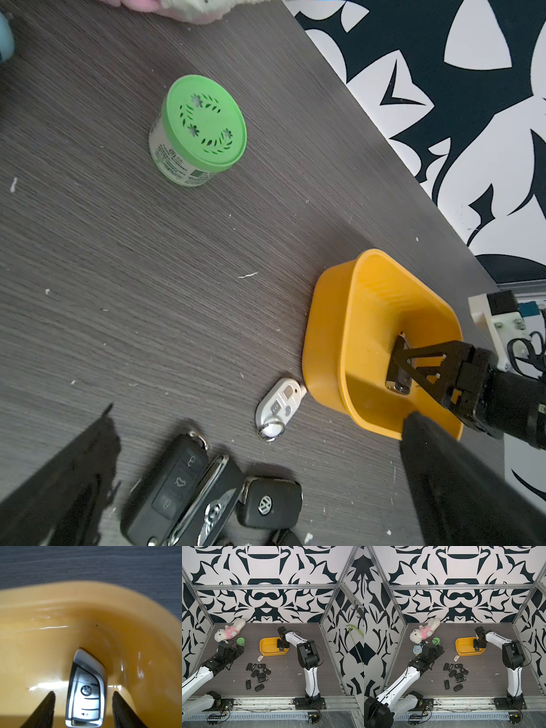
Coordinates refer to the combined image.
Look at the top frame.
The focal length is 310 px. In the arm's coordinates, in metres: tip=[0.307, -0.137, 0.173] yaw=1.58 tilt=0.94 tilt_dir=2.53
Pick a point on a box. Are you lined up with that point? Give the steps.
Box: at (328, 340)
Going straight down, the gripper lands at: (118, 386)
Error right in the image ≈ 0.166 m
Error up in the image ≈ 0.029 m
Image right, in the arm's axes = (cos(yaw), sin(yaw)) = (cos(1.58), sin(1.58)) = (-0.009, 1.000)
Image up, in the arm's axes = (-sin(yaw), cos(yaw)) = (-1.000, -0.009)
Move = error right × image right + error up × image up = 0.166 × (-0.009, 1.000) + 0.029 × (-1.000, -0.009) = (-0.030, 0.166) m
New position = tip + move = (0.307, -0.137) + (-0.030, 0.166) = (0.277, 0.029) m
Length of the move = √((-0.030)² + 0.166²) = 0.169 m
Lined up (within 0.02 m)? 0.169 ≥ 0.02, so no
